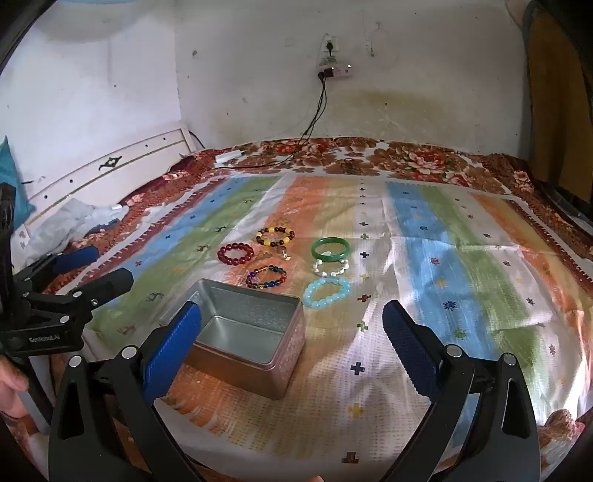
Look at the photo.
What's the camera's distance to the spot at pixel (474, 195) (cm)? The depth is 63.3 cm.
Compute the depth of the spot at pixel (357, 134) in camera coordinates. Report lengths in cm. About 103.8 cm.
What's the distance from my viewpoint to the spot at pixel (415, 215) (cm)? Maybe 51.6 cm.
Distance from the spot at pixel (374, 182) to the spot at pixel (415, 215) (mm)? ~260 mm
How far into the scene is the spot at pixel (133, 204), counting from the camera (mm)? Roughly 736 mm.
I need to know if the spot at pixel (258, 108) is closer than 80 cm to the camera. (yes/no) No.
